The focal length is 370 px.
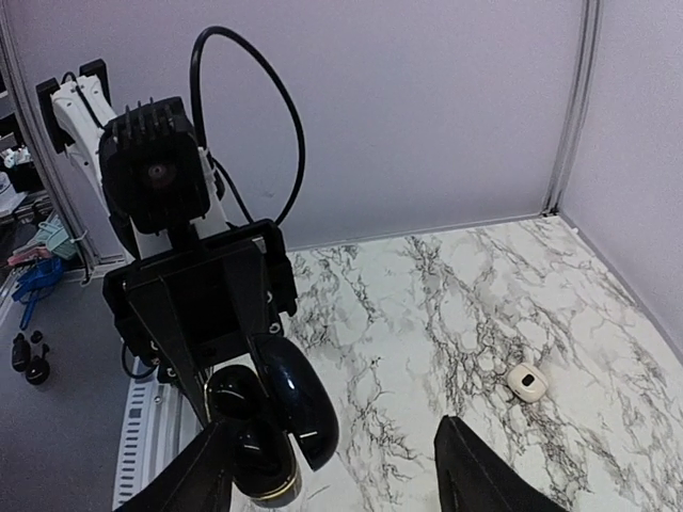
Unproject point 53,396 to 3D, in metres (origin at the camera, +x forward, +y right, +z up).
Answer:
(0.422, -0.427, -0.219)

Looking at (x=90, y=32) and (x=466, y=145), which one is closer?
(x=90, y=32)

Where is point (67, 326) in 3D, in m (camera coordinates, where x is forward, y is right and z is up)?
(0.529, -0.471, -0.131)

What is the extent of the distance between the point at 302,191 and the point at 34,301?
594 millimetres

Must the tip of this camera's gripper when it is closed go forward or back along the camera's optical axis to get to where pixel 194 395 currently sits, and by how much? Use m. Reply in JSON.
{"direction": "forward", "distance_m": 0.034}

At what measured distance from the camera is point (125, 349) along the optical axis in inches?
19.28

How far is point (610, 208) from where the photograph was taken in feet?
1.88

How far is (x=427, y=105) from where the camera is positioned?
0.58 meters

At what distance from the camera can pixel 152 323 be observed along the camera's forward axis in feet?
0.48

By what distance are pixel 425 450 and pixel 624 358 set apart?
0.34 m

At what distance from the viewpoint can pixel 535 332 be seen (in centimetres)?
48.0

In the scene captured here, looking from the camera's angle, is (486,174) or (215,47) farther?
(486,174)

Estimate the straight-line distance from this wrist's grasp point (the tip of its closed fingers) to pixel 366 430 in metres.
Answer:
0.34

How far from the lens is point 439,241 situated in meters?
0.65

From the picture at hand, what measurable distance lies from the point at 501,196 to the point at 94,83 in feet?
2.47

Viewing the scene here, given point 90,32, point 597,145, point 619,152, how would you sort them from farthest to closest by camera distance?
point 597,145 → point 619,152 → point 90,32

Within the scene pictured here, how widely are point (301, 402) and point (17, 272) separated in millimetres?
872

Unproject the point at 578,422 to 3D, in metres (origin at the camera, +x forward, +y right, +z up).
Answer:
(0.360, 0.312, -0.215)

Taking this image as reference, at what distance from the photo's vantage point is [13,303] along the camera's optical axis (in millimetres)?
571

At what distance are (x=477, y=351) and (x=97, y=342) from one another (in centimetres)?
58.3

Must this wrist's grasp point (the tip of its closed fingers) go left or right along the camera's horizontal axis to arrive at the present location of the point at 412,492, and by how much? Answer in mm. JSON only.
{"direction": "right", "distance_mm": 84}

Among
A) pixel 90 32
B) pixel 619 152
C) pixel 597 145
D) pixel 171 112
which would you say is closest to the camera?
pixel 171 112

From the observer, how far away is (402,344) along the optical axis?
48.8 centimetres

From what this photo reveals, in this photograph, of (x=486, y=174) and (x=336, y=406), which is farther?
(x=486, y=174)

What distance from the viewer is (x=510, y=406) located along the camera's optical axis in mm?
396

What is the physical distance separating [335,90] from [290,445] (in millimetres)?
548

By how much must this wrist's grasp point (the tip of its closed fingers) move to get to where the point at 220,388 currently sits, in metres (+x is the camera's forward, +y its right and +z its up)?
(0.018, -0.038, 0.007)
